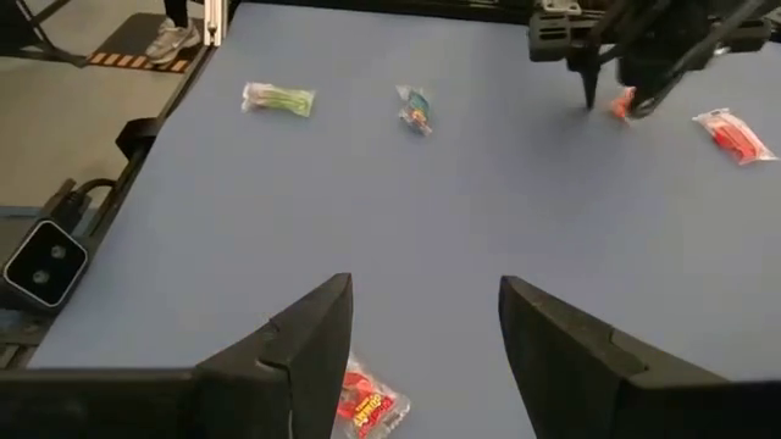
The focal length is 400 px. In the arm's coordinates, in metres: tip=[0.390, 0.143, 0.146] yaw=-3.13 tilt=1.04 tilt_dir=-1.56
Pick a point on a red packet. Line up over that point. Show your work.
Red packet: at (372, 409)
Spot straight below the gripper: (413, 419)
Error right in the image ~ -0.023 m
Error up in the image ~ 0.003 m
Image right, in the arm's axes = (cos(yaw), sin(yaw)) = (cos(-3.13), sin(-3.13)) = (-1.000, -0.012)
Image up, in the arm's axes = (-sin(yaw), cos(yaw)) = (0.012, -1.000)
Move = error right * image right + error up * image up = -0.023 * (-1.000, -0.012) + 0.003 * (0.012, -1.000) = (0.023, -0.003) m
Goal = tip + move = (0.390, 0.143) + (0.023, -0.003) = (0.413, 0.140) m
Distance to move = sqrt(0.023**2 + (-0.003)**2) = 0.023 m
Lined up already (within 0.02 m)? 0.023 >= 0.02, so no
